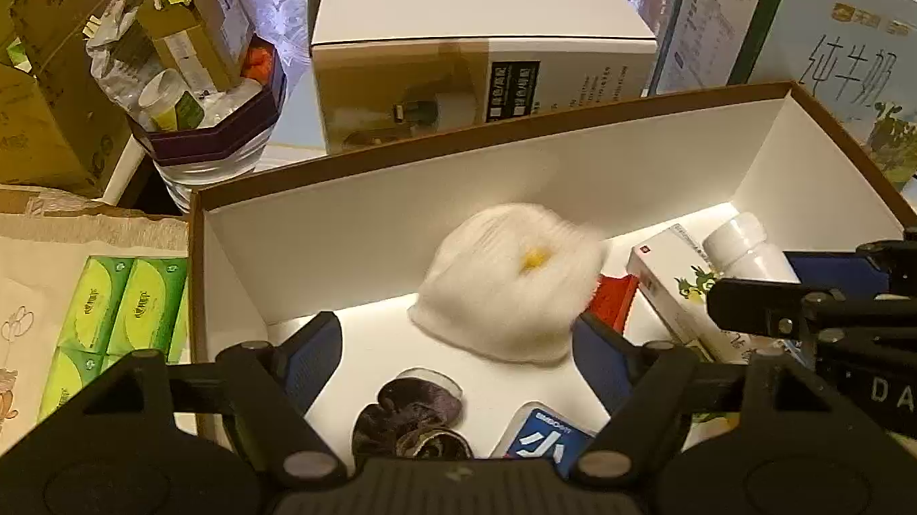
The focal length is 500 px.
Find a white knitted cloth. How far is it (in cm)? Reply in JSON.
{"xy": [507, 287], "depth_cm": 22.3}
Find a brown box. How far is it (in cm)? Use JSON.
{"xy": [200, 37], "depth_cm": 67.8}
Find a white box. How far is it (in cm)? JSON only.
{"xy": [424, 37], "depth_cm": 23.6}
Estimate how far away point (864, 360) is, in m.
0.085
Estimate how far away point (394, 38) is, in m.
0.235
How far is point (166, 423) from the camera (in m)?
0.062
